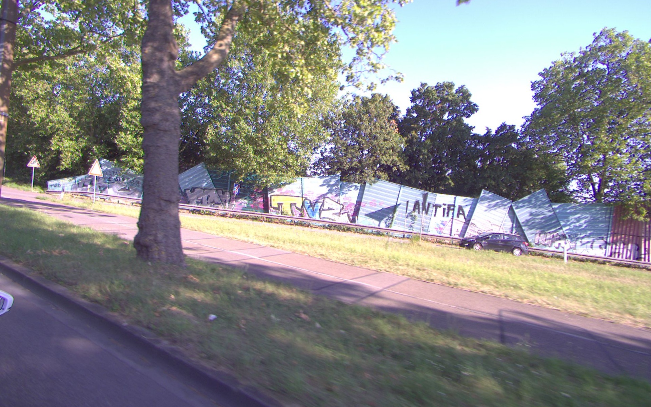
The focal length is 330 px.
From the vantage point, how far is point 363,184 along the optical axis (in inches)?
1274

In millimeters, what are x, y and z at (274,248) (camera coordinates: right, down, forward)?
(-1788, 1170, 11343)

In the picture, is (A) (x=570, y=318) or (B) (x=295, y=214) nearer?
(A) (x=570, y=318)

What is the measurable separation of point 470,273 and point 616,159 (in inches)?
894

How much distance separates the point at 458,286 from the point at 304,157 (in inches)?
967

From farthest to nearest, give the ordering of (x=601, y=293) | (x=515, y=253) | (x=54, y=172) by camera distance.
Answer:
(x=54, y=172), (x=515, y=253), (x=601, y=293)

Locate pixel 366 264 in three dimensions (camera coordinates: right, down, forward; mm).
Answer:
(1194, 1491, 10042)

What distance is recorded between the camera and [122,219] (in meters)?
14.6

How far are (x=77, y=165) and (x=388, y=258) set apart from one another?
3279cm

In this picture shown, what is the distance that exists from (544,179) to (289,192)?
81.7 feet

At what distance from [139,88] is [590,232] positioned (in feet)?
110

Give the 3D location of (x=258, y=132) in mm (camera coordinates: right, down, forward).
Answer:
(-6256, -7047, 30617)

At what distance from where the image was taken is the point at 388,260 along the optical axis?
1127cm

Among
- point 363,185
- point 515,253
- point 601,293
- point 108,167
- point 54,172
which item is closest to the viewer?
point 601,293

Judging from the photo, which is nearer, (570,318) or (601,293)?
(570,318)

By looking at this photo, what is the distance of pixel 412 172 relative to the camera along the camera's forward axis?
104 feet

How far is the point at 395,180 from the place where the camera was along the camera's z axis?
106 ft

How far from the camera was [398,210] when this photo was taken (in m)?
28.8

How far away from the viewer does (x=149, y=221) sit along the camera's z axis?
5.13 meters

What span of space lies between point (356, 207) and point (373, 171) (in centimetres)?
442

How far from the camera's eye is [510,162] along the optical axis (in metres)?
29.7

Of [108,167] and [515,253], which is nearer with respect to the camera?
[515,253]

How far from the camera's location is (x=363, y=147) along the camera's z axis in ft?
104
